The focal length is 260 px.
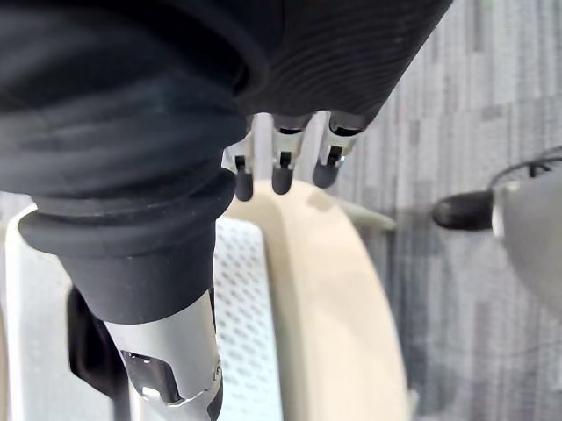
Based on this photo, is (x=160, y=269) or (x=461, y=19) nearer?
(x=160, y=269)

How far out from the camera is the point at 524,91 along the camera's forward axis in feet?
1.53

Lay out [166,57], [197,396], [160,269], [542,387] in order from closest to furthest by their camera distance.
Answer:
[166,57] < [160,269] < [197,396] < [542,387]

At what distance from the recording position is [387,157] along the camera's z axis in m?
0.60

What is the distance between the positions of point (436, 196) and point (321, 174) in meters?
0.48

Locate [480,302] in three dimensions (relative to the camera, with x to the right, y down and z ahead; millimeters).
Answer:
(391, 153, 499)

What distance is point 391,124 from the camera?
0.60 metres

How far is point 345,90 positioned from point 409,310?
1.996ft

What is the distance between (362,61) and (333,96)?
15 millimetres

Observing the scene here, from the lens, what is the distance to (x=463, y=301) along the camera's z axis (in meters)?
0.52

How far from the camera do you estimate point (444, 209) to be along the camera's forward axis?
1.697 feet

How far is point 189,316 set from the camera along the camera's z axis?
6.8 centimetres

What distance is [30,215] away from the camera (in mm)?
50

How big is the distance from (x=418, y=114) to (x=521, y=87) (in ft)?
0.55

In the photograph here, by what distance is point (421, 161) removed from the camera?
0.56 m

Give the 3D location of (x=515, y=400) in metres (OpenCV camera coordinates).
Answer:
(0.434, 0.323, 0.465)

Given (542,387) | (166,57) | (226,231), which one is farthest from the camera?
(542,387)

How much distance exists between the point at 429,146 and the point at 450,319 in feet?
1.16

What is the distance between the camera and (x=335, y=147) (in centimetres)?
14.3

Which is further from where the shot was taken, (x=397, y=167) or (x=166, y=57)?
(x=397, y=167)

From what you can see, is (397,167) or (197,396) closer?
(197,396)

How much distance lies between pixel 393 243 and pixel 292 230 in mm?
446

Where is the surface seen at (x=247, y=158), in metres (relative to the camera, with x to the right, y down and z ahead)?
(-0.014, -0.034, 0.142)
